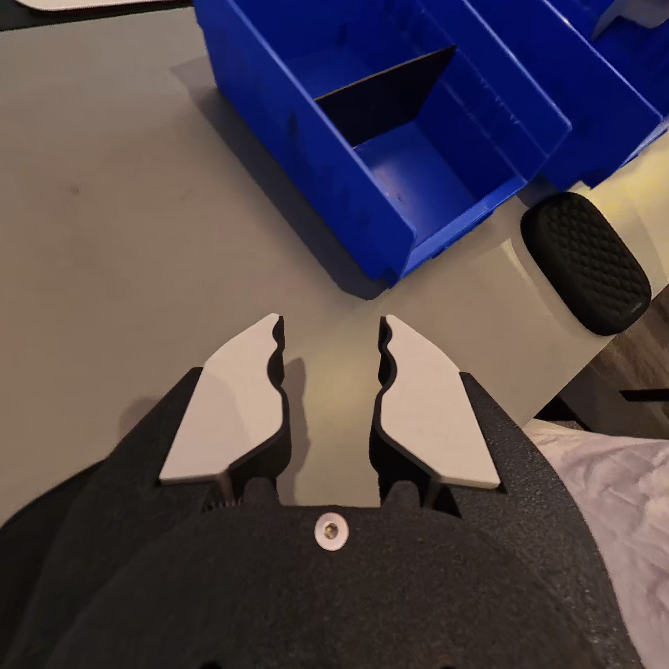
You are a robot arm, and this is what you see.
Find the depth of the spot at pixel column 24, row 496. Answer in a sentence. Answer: Seen from the camera, the spot at pixel column 24, row 496 lies at a depth of 18.6 cm.
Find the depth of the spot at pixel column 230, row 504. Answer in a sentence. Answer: Seen from the camera, the spot at pixel column 230, row 504 lies at a depth of 6.6 cm.
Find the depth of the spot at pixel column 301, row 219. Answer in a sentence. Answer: Seen from the camera, the spot at pixel column 301, row 219 lies at a depth of 28.4 cm.
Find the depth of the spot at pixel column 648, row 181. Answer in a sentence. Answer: Seen from the camera, the spot at pixel column 648, row 181 lies at a depth of 44.2 cm.
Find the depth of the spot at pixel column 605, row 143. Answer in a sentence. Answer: Seen from the camera, the spot at pixel column 605, row 143 lies at a depth of 28.8 cm.
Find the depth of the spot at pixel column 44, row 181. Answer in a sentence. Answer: Seen from the camera, the spot at pixel column 44, row 181 lies at a depth of 23.5 cm.
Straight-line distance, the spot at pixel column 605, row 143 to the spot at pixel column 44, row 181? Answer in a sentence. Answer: Between the spot at pixel column 605, row 143 and the spot at pixel column 44, row 181, the distance is 52.8 cm.
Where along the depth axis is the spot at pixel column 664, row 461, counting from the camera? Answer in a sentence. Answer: The photo places the spot at pixel column 664, row 461 at a depth of 24.5 cm.
